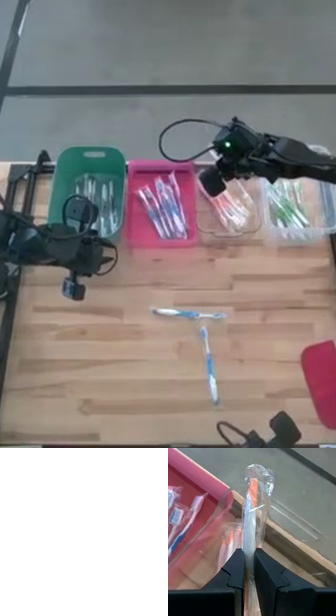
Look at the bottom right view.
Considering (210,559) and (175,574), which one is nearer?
(175,574)

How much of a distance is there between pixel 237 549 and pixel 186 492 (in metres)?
0.219

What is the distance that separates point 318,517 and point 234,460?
0.850 m

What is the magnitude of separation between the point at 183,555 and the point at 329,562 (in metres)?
0.227

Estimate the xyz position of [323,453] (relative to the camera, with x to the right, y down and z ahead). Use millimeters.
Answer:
(668, -732, 1543)

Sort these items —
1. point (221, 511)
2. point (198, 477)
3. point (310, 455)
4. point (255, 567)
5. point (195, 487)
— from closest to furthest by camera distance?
1. point (255, 567)
2. point (221, 511)
3. point (198, 477)
4. point (195, 487)
5. point (310, 455)

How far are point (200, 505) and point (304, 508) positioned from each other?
1193 mm

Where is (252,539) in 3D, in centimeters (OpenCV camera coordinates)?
(0.0, 0.4, 10.3)

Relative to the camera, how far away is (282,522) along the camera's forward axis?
0.924ft

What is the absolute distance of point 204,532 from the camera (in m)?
0.216

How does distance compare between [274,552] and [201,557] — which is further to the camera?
[274,552]

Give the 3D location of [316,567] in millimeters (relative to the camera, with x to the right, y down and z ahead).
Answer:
(103, 56, 268)

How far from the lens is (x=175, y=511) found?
255mm

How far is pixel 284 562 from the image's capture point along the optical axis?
276 mm

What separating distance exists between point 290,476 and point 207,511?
1.281 m

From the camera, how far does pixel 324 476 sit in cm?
146.6

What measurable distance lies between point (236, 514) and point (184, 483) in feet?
0.388

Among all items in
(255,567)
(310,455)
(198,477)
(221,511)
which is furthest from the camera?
(310,455)

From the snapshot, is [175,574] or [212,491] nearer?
[175,574]

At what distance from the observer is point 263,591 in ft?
0.267

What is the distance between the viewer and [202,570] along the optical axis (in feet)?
0.828

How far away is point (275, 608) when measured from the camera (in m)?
0.066

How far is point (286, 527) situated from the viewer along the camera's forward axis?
28.0 centimetres
